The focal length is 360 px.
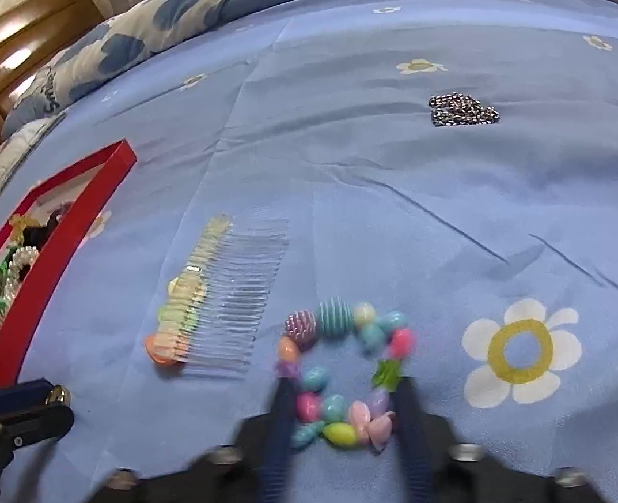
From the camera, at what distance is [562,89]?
0.233 m

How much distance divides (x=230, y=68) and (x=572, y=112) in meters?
0.423

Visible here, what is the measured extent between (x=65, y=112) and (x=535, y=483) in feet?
3.753

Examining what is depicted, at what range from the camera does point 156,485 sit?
0.064 m

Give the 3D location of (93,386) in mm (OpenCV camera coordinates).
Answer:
(-116, 66, 153)

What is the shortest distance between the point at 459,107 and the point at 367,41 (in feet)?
0.713

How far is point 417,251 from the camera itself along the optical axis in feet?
0.503

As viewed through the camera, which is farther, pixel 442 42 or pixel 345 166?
pixel 442 42

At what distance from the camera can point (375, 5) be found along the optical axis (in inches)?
21.52

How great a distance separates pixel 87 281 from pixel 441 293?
23.0cm

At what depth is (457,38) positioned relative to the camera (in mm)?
351

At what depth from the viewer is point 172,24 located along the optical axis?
749 mm

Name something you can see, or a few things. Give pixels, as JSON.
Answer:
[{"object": "bead bracelet", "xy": [343, 368]}]

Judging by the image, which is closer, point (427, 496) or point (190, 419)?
point (427, 496)

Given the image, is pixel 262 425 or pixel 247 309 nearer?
pixel 262 425

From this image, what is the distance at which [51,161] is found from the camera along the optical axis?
50.9cm

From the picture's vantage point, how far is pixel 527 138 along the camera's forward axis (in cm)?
19.1

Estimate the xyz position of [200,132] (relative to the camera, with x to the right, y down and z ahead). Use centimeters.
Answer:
(-10.6, -11.7, 32.4)
